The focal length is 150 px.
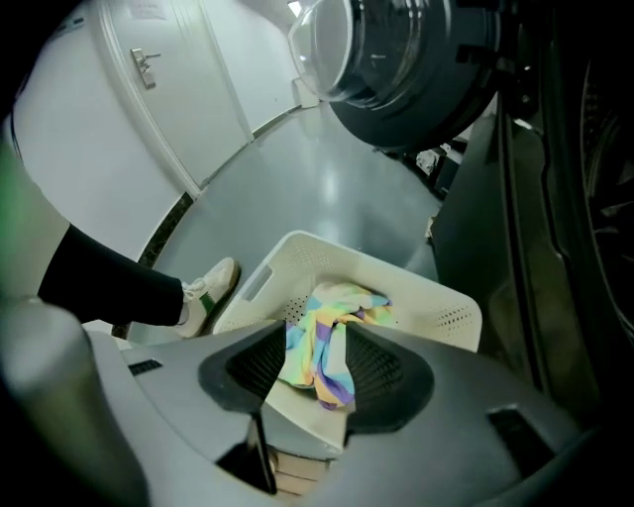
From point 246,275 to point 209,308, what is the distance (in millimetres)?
142

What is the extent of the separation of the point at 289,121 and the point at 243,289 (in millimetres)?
2406

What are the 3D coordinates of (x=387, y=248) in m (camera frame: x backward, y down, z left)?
(-0.395, -0.008, -0.195)

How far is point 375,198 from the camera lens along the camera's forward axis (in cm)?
51.7

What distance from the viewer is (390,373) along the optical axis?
0.06 meters

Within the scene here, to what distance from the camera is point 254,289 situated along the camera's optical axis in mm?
237

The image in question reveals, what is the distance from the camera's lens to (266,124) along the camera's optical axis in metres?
1.57

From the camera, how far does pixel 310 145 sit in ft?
3.11

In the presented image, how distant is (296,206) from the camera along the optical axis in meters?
0.56

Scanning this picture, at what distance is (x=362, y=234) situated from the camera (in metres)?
0.44

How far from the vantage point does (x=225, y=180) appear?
87.2cm

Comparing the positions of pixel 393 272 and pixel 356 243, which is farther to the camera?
pixel 356 243

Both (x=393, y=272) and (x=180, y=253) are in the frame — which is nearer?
(x=393, y=272)

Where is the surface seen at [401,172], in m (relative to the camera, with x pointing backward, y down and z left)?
(-0.597, -0.364, -0.390)

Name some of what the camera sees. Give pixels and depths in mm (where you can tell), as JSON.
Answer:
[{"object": "rainbow-striped cloth", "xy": [336, 302]}, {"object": "floor", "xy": [328, 208], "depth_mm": 523}, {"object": "white basket", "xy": [440, 306]}]

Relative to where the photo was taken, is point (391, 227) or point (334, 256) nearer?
point (334, 256)

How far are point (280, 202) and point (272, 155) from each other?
2.040 ft

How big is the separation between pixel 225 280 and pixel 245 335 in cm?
39.0
